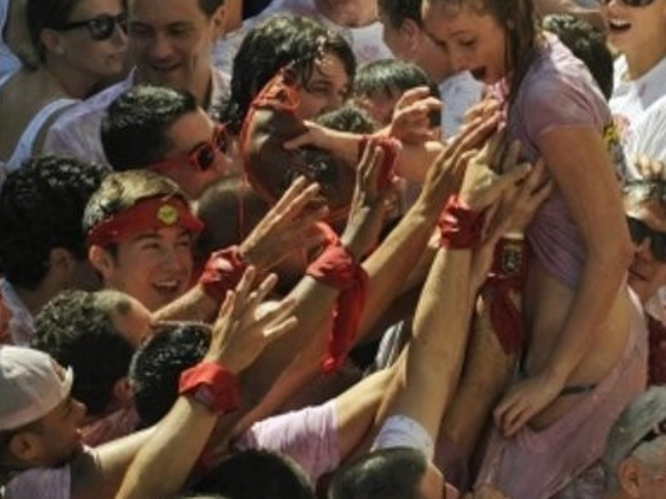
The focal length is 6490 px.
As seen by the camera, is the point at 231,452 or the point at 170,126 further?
the point at 170,126

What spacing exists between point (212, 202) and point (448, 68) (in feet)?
9.10

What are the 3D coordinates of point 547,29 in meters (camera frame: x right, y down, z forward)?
(0.62, -0.64, 18.86)

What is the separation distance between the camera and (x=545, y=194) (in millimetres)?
16888

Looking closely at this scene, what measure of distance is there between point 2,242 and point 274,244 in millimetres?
1765

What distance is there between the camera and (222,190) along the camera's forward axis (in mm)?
18676

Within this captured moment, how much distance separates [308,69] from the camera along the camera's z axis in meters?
19.0

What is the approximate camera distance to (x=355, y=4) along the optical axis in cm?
2272

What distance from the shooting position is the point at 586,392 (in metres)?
17.1

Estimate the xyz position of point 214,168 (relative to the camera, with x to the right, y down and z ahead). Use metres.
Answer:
(-0.36, -0.24, 19.44)

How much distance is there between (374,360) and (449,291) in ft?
4.65

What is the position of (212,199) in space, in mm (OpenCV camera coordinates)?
(-347, -146, 18723)

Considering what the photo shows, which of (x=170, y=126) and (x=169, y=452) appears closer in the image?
(x=169, y=452)

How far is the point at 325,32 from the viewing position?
63.1ft

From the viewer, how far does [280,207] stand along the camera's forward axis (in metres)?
17.3

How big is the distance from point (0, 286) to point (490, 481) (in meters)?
2.29

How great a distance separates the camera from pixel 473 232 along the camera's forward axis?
1690cm

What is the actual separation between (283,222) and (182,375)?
45.0 inches

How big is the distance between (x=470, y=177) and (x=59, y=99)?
15.1 ft

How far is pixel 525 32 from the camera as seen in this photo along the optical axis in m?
16.8
